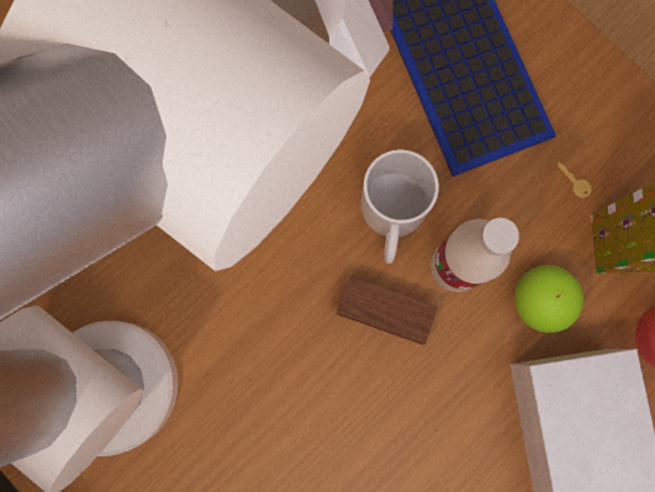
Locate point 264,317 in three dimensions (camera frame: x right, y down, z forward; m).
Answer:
(-0.069, 0.079, 0.841)

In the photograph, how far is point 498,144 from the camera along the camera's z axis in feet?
2.777

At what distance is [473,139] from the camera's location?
0.848 m

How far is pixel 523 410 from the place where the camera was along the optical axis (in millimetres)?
799

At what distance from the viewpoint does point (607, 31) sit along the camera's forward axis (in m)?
1.545

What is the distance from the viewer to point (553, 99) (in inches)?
34.28

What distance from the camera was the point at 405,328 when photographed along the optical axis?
0.802m

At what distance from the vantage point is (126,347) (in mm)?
804

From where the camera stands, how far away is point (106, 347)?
80.4 cm

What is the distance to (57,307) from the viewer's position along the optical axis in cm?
84.5
